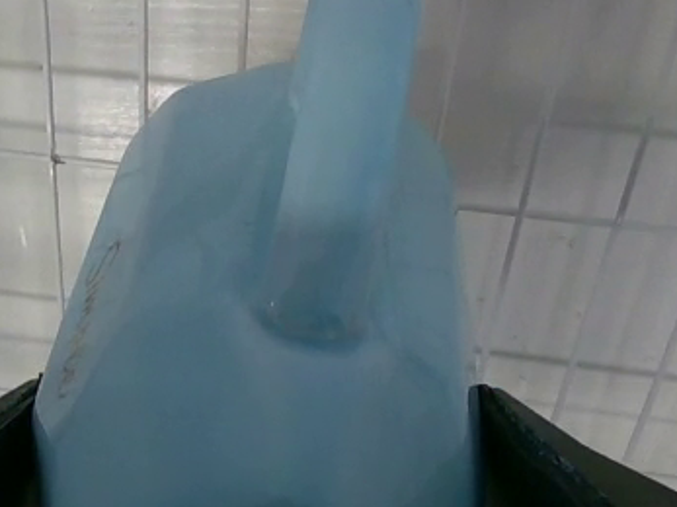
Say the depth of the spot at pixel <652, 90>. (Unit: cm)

24 centimetres.

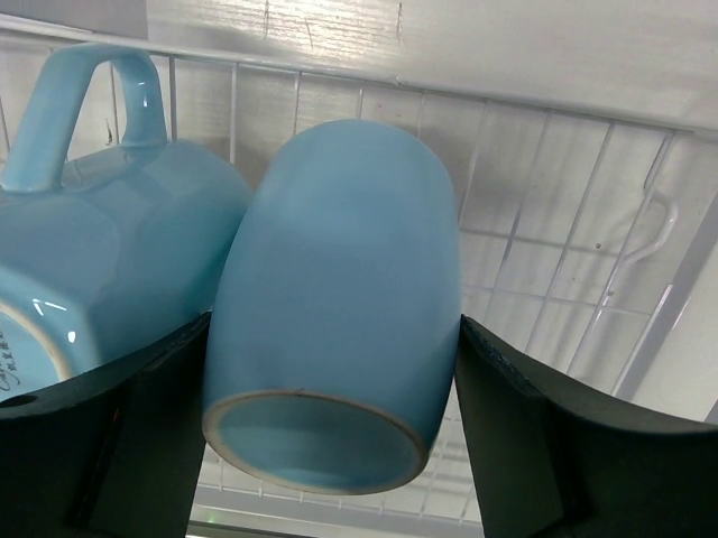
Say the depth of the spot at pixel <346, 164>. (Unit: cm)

14 centimetres.

